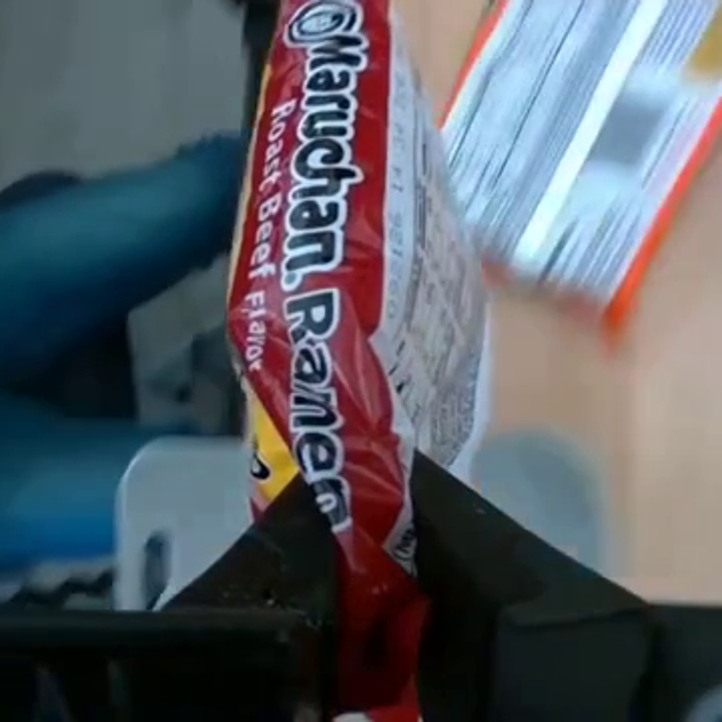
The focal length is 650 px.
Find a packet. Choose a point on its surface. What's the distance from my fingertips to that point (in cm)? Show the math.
Where the fingertips would meet: pixel (354, 476), depth ≈ 10.9 cm
Packet: pixel (602, 81), depth ≈ 25.2 cm
Forward = object depth - fingertip depth = 25.2 - 10.9 = 14.3 cm
Right of the fingertips ≈ 11.1 cm
Down from the fingertips ≈ -12.9 cm
Distance = sqrt(forward^2 + right^2 + down^2) = sqrt(14.3^2 + 11.1^2 + (-12.9)^2) = 22.2 cm
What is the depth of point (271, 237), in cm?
9.7
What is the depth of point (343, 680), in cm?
8.1
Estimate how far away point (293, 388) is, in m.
0.09
